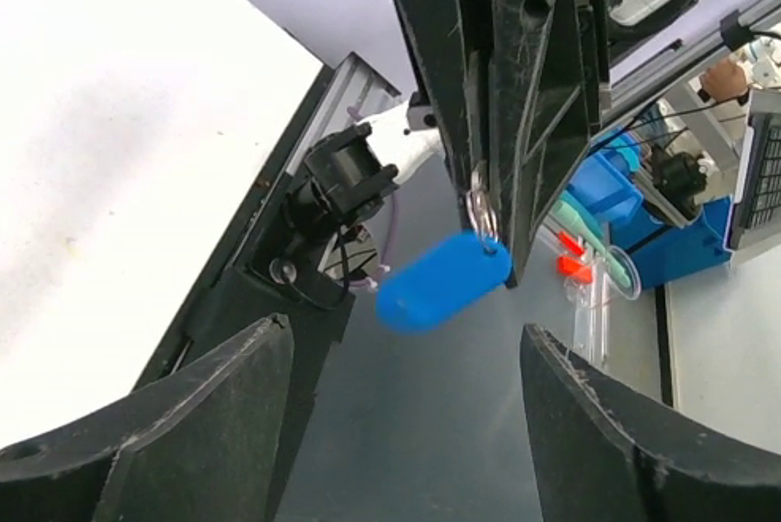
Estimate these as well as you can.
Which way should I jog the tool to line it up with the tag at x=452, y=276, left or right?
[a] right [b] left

[a] right

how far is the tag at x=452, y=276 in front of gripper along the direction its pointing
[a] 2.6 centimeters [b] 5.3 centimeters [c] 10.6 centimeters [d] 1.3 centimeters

[a] 2.6 centimeters

